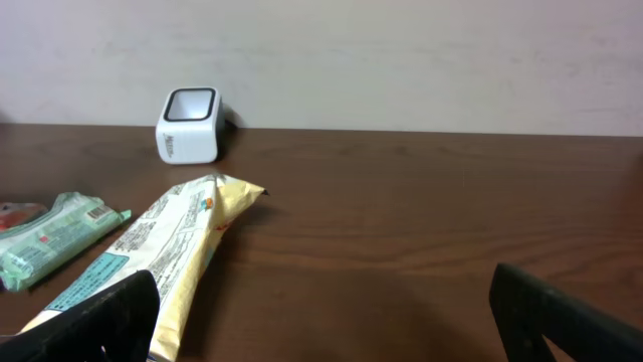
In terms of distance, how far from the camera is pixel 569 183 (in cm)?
43.6

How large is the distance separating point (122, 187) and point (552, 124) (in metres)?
0.699

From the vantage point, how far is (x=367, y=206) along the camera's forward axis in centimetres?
39.9

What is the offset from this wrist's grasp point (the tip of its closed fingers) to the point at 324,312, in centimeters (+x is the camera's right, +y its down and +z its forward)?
(0.5, 7.7, 17.9)

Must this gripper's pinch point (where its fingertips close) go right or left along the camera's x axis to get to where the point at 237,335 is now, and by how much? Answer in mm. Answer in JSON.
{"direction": "left", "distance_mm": 64}

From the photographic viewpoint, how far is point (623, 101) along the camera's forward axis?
0.536 meters

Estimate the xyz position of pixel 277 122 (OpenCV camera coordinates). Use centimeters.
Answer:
(-7.5, -10.6, 60.3)

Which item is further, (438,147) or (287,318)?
(438,147)

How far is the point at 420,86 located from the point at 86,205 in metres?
0.502

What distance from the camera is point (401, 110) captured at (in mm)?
573

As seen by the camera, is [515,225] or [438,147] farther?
[438,147]

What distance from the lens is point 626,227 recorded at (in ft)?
1.175

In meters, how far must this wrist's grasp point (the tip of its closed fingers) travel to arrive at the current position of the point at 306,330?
0.186

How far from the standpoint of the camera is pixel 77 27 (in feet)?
1.770

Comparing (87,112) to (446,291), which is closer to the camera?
(446,291)

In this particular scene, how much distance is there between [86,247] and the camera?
0.338m

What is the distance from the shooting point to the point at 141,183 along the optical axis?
455 mm

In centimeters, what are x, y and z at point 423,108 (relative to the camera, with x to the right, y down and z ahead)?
(18.3, -12.5, 56.7)

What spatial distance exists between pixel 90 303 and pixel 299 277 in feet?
0.801

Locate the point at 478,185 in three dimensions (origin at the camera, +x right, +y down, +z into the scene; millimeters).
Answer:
(214, 8, 434)

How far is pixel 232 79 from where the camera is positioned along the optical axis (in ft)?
1.860

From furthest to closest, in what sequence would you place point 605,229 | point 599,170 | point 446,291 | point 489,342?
point 599,170 > point 605,229 > point 446,291 > point 489,342

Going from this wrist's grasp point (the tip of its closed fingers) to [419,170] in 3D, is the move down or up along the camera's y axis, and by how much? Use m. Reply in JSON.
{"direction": "up", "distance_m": 0.048}

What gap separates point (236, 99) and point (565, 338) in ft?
1.910

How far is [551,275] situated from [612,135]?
0.431 meters

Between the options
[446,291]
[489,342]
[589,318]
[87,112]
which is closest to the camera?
[589,318]

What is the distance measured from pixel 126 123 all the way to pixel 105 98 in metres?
0.055
